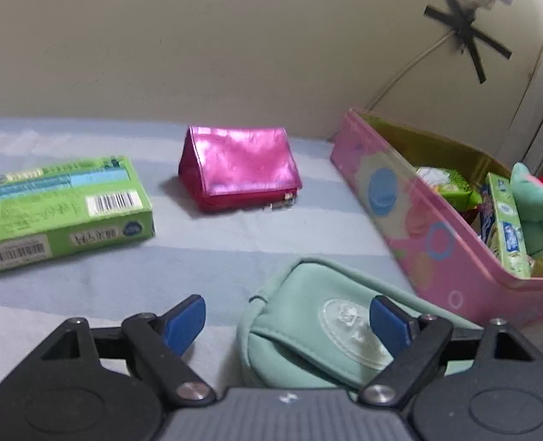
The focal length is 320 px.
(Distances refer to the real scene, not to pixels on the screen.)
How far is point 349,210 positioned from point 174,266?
176mm

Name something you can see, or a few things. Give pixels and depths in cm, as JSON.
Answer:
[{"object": "green box", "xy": [65, 207], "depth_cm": 16.9}, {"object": "bed", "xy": [251, 233], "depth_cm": 23.2}, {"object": "open tin", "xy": [455, 250], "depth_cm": 18.5}, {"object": "magenta purse", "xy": [239, 174], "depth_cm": 24.2}, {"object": "mint pouch", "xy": [315, 327], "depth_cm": 14.5}]

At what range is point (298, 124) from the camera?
1.447ft

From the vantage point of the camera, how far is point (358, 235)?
0.262m

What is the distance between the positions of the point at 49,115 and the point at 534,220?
62.6 centimetres

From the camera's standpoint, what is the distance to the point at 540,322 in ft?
0.710

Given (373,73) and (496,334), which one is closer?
(496,334)

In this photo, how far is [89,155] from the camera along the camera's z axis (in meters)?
0.268

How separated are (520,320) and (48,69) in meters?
0.598

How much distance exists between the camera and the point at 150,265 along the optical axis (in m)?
0.184

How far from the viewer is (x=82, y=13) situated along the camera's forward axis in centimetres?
27.9

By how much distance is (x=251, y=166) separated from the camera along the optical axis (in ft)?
0.826

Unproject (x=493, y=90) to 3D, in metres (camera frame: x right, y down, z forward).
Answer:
(0.413, -0.252, 0.446)

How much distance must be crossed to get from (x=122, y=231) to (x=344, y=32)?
1.216ft

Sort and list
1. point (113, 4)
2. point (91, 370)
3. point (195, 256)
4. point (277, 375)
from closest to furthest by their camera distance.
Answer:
1. point (91, 370)
2. point (277, 375)
3. point (195, 256)
4. point (113, 4)

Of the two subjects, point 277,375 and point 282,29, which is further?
point 282,29

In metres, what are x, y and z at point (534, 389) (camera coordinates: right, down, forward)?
(0.061, 0.039, 0.045)

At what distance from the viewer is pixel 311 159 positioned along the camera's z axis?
1.218 ft
